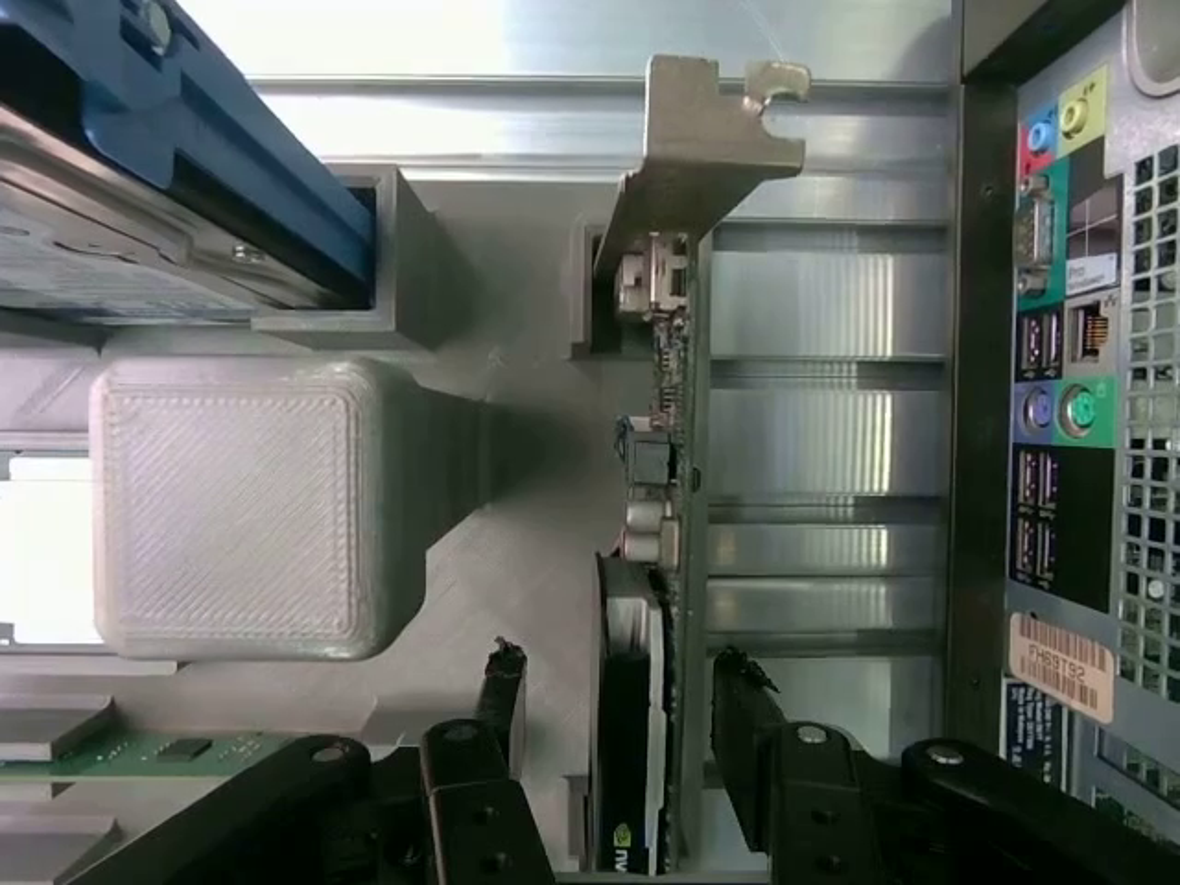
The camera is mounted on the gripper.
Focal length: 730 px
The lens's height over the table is 208 mm.
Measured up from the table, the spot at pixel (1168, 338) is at 70 mm.
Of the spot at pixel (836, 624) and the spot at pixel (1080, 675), the spot at pixel (836, 624) is lower.
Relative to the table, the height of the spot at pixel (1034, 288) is 31 mm.
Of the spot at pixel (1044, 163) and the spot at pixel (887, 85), the spot at pixel (887, 85) is lower.
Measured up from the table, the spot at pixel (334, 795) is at 118 mm.
